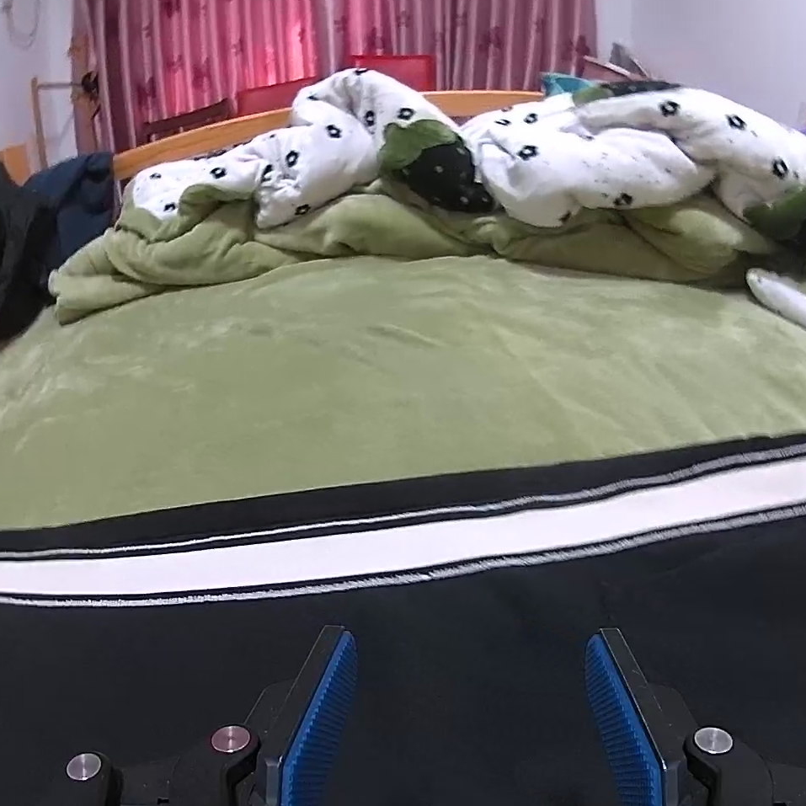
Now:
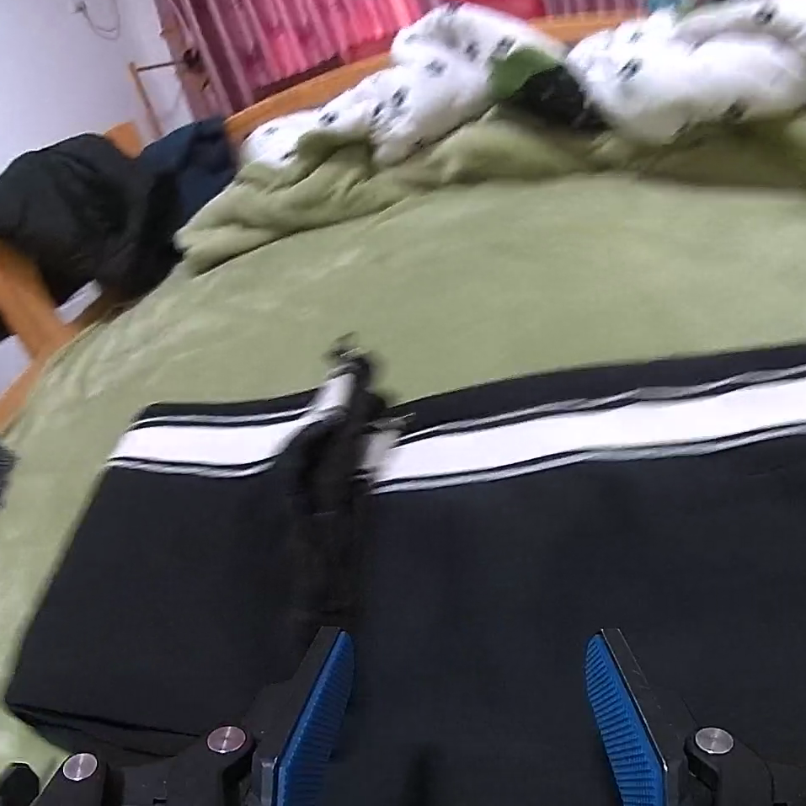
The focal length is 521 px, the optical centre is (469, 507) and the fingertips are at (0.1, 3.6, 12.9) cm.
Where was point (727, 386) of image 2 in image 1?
[623, 488]
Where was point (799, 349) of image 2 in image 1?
[688, 451]
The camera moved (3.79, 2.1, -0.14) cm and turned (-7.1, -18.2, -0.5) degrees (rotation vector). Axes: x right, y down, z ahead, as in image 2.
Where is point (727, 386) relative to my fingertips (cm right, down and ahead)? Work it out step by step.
Same point in image 1: (623, 488)
Lens distortion: too large to triangulate
Estimated depth ≈ 25.1 cm
Right of the camera ≈ 13.9 cm
Down from the camera ≈ -6.5 cm
Offset = (right, down, depth) - fingertips = (13.9, -6.5, 25.1) - (0.1, 3.6, 12.9) = (13.8, -10.1, 12.2) cm
Between the fingers? no
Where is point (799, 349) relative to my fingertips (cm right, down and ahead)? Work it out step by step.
Same point in image 1: (688, 451)
Lens distortion: too large to triangulate
Estimated depth ≈ 24.3 cm
Right of the camera ≈ 18.8 cm
Down from the camera ≈ -9.0 cm
Offset = (right, down, depth) - fingertips = (18.8, -9.0, 24.3) - (0.1, 3.6, 12.9) = (18.7, -12.6, 11.4) cm
Between the fingers? no
